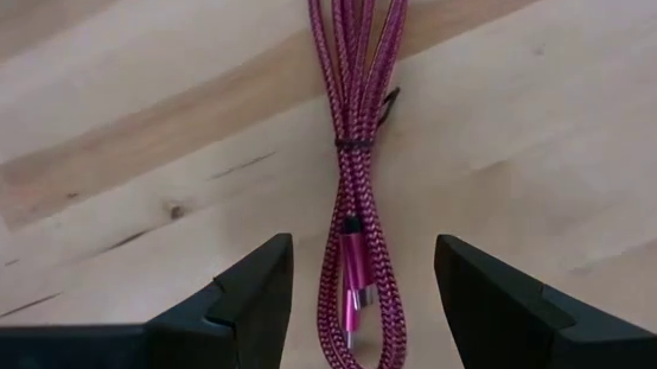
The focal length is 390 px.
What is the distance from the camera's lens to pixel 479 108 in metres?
0.136

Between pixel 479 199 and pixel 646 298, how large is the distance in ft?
0.232

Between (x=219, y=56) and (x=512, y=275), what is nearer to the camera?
(x=512, y=275)

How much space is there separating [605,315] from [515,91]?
93 mm

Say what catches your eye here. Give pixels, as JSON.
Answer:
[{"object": "maroon braided cable", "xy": [359, 148]}]

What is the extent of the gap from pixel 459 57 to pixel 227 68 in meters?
0.085

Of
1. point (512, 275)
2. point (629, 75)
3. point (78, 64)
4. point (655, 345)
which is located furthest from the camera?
point (78, 64)

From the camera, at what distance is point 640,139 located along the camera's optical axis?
5.13 inches

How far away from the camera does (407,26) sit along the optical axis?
0.137 meters

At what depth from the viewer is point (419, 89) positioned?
138 mm

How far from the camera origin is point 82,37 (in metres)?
0.151

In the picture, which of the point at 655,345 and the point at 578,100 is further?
the point at 578,100

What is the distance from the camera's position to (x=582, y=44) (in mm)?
130

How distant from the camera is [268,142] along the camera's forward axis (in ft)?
0.481

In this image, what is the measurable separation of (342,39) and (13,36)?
131mm

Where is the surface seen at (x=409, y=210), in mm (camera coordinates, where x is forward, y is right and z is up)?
(143, 30, -10)

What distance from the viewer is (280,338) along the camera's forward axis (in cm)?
9.1

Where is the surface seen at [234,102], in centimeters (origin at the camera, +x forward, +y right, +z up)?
(14.7, -3.6, 3.1)
